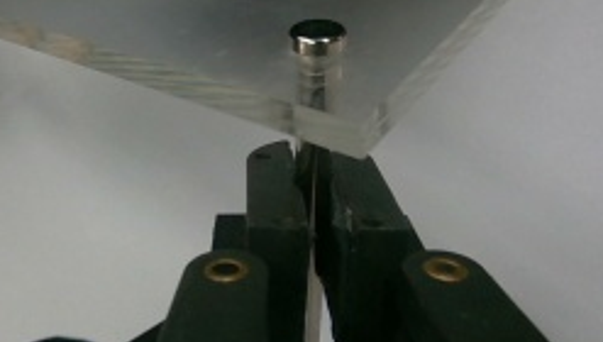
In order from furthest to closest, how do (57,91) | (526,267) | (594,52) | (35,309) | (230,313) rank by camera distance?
(57,91) → (594,52) → (35,309) → (526,267) → (230,313)

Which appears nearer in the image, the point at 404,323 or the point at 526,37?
the point at 404,323

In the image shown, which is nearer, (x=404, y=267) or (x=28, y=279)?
(x=404, y=267)

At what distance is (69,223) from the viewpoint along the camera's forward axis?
194 millimetres

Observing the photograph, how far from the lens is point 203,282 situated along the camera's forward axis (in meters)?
0.067

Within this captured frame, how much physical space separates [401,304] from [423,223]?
0.329ft

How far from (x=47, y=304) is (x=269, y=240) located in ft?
0.436

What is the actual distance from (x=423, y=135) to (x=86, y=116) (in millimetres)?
145

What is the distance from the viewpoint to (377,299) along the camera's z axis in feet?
0.249

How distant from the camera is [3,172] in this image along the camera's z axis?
0.219 meters

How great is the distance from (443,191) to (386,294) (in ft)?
0.339

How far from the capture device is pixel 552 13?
0.211 meters

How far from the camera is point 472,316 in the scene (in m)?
0.063

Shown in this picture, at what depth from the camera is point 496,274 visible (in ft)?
0.504

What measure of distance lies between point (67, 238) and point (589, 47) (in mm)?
202

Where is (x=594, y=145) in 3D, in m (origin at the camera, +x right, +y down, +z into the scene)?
(0.091, -0.008, 0.172)

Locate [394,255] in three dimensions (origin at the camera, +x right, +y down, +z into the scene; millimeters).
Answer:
(13, 12, 75)

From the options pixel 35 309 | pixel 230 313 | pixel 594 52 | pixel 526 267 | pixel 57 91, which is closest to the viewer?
pixel 230 313

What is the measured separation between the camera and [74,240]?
18.9 cm

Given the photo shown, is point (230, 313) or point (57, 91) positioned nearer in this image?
point (230, 313)

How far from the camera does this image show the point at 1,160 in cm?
22.4

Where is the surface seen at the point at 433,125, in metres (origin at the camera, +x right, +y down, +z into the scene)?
(0.046, -0.016, 0.189)
